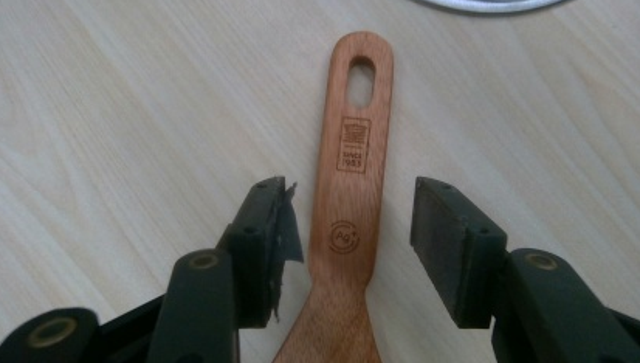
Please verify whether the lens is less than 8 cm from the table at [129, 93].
No
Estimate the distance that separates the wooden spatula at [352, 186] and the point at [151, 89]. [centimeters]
9.2
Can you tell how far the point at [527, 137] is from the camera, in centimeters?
13.4
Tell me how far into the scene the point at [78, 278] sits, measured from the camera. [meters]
0.134
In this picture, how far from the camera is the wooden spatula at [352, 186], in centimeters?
12.5
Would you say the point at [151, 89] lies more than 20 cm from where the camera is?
No
